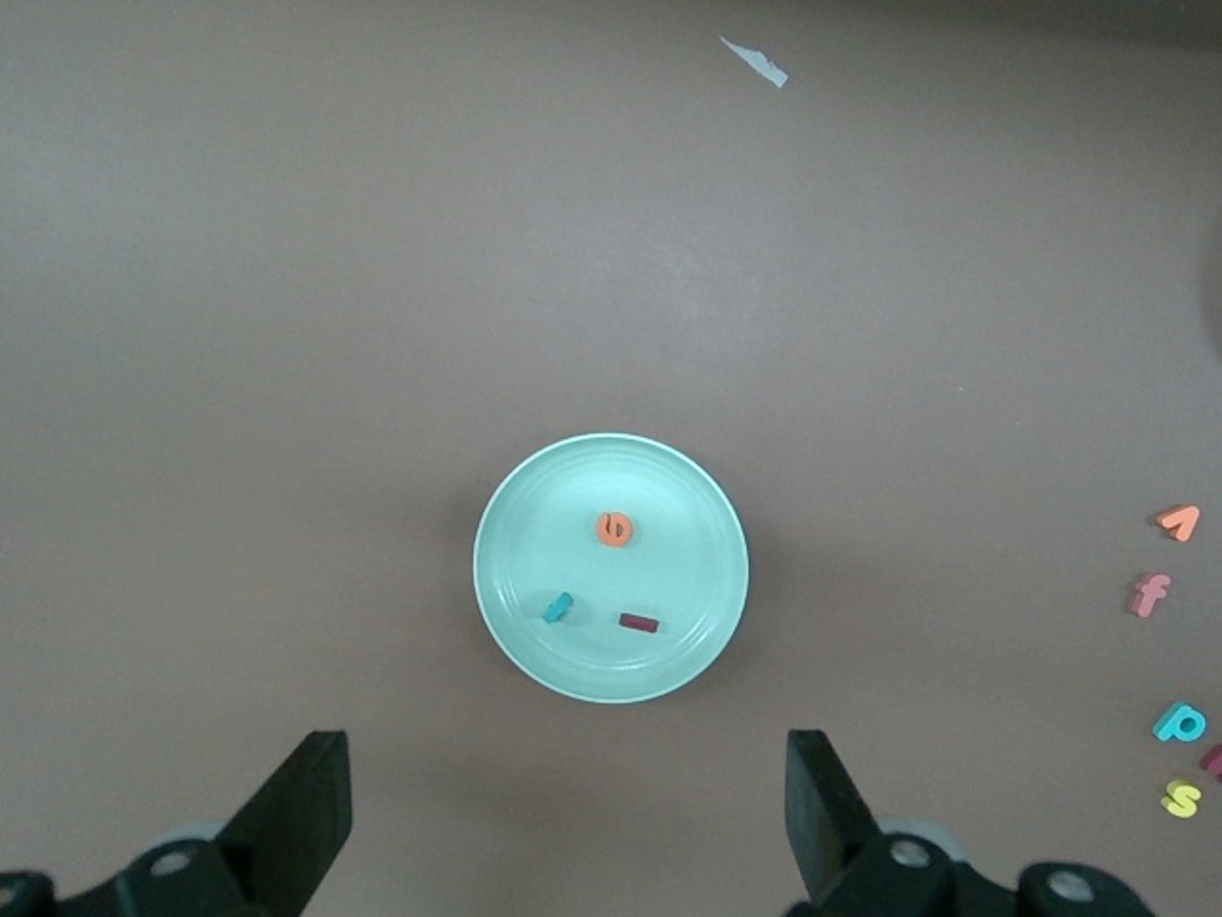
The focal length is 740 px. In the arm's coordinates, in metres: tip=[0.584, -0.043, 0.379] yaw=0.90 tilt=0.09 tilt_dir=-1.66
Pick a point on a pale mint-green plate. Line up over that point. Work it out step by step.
Pale mint-green plate: at (680, 572)
Going straight down, the gripper lands at: (643, 480)
Offset right in the image ~ 0.026 m
Offset up in the image ~ -0.069 m
Image right, in the arm's axes = (cos(yaw), sin(yaw)) = (cos(0.90), sin(0.90)) = (0.622, 0.783)
Image up, in the arm's axes = (-sin(yaw), cos(yaw)) = (-0.783, 0.622)
Move = offset right * image right + offset up * image up = 0.026 * (0.622, 0.783) + (-0.069) * (-0.783, 0.622) = (0.070, -0.023) m
New position = tip + move = (0.584, -0.043) + (0.070, -0.023) = (0.654, -0.066) m
Distance to move = sqrt(0.070**2 + (-0.023)**2) = 0.074 m
Lined up to begin with (within 0.02 m)? 0.074 >= 0.02, so no
